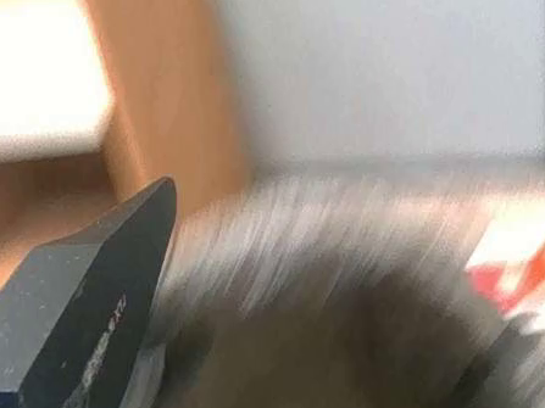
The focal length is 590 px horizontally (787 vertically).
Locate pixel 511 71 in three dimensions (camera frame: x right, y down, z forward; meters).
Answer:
(0.391, -0.164, 0.926)

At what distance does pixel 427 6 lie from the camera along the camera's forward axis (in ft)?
2.983

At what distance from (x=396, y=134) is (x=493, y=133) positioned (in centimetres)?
17.0

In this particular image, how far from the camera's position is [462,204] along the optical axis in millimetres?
973

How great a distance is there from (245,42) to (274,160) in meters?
0.191

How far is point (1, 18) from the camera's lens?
731 mm

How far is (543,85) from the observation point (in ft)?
3.030

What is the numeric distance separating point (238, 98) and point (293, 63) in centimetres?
12.3

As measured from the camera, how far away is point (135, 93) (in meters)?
0.797

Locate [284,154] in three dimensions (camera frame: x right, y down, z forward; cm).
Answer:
(2.7, -7.3, 113.9)

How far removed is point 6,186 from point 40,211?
0.206ft

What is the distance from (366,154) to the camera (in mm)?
1089

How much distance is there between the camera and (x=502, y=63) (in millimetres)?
923

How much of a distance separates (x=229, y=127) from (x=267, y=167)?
0.116 meters

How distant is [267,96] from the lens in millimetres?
1084

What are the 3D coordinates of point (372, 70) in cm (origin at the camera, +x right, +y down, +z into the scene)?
(17.1, -17.2, 99.6)

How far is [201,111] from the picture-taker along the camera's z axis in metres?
0.981

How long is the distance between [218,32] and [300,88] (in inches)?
6.18
